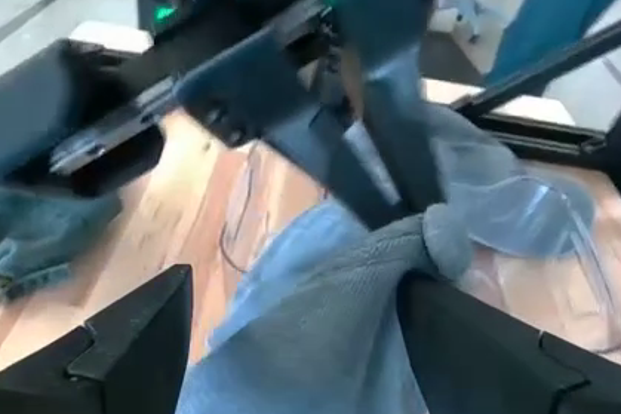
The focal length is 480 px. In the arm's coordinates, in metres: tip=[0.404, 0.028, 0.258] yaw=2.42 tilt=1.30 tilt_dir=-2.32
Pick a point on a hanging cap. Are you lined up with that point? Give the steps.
Hanging cap: at (335, 325)
Spot straight below the gripper: (306, 303)
Error right in the image ≈ 0.008 m
Error up in the image ≈ -0.004 m
Image right, in the arm's axes = (cos(yaw), sin(yaw)) = (cos(2.42), sin(2.42)) = (-0.751, 0.661)
Image up, in the arm's axes = (-sin(yaw), cos(yaw)) = (-0.661, -0.751)
Move = error right × image right + error up × image up = 0.008 × (-0.751, 0.661) + (-0.004) × (-0.661, -0.751) = (-0.003, 0.008) m
New position = tip + move = (0.404, 0.028) + (-0.003, 0.008) = (0.401, 0.036) m
Distance to move = √((-0.003)² + 0.008²) = 0.009 m
Lined up (within 0.02 m)? 0.009 < 0.02, so yes
